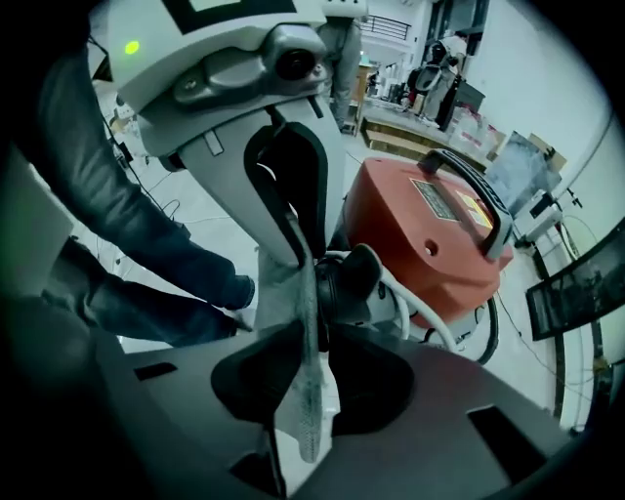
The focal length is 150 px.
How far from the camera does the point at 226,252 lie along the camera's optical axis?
0.61m

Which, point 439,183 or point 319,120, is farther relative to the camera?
point 439,183

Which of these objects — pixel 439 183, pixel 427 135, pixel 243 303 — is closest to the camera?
pixel 439 183

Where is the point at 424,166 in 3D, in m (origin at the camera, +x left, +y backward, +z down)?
(-0.138, -0.146, -0.108)

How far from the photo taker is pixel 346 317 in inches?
4.13

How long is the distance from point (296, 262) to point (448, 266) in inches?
4.42

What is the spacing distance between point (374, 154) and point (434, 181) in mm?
1351

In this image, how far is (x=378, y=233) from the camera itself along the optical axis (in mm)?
111

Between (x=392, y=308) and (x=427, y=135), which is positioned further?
(x=427, y=135)

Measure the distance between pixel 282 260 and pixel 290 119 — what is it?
0.11m

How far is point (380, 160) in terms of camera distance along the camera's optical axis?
143 mm

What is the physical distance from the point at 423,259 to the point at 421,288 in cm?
2.8

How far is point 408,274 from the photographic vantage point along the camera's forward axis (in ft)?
0.31

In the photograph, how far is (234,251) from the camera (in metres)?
0.61

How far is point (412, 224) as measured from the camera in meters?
0.09

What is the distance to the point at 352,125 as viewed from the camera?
1367mm

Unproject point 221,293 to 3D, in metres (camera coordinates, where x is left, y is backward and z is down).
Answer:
(0.281, -0.382, 0.127)

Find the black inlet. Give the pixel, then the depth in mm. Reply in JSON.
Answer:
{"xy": [345, 284], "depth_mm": 112}

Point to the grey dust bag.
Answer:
(300, 410)
